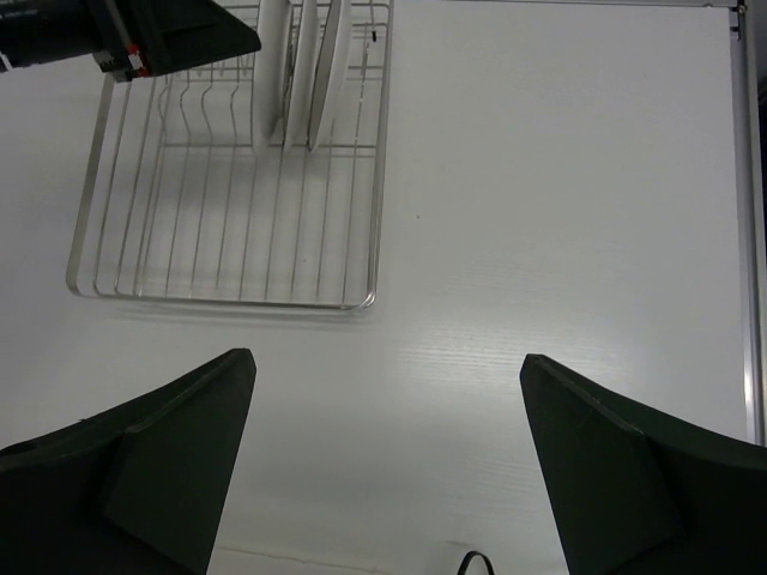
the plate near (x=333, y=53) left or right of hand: Left.
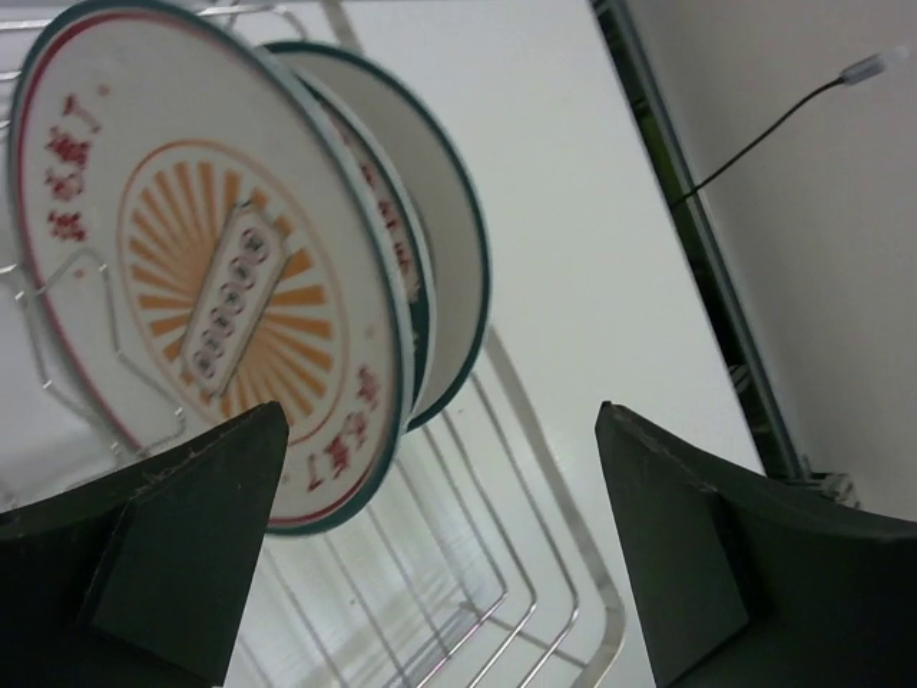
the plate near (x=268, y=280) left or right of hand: Left.
